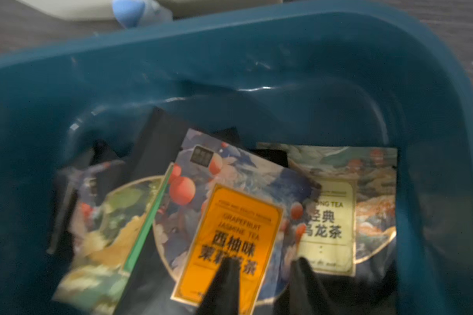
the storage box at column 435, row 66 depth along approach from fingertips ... 3.2 cm.
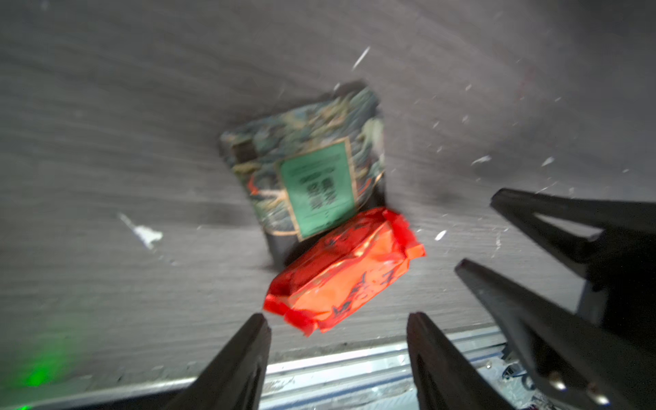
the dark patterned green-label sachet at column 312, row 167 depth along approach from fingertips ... 4.3 cm.
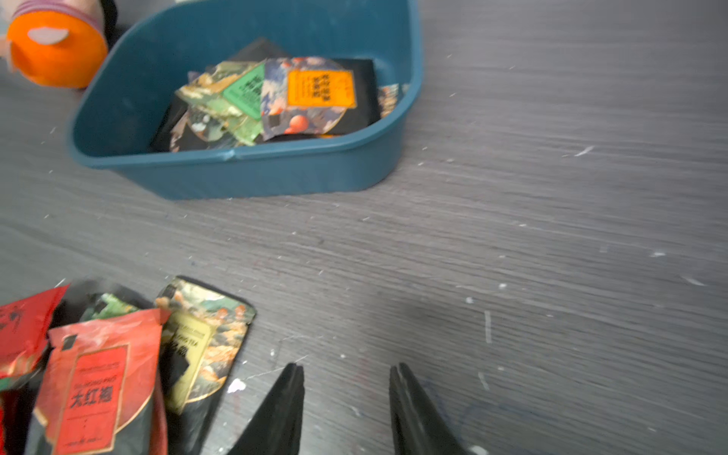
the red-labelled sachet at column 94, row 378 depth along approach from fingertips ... 3.0 cm.
